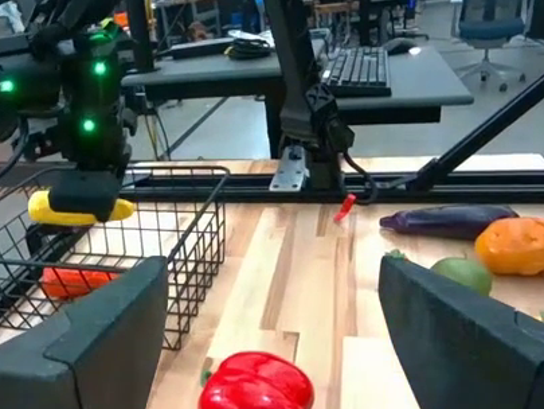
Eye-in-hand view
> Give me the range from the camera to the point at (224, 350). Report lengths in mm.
~438 millimeters
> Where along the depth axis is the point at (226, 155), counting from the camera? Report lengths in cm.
~319 centimeters
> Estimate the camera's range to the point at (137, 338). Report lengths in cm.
~8 centimeters
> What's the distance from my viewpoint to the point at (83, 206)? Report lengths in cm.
~40 centimeters
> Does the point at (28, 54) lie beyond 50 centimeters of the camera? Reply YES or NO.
NO
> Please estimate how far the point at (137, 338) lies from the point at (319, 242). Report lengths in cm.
~53 centimeters
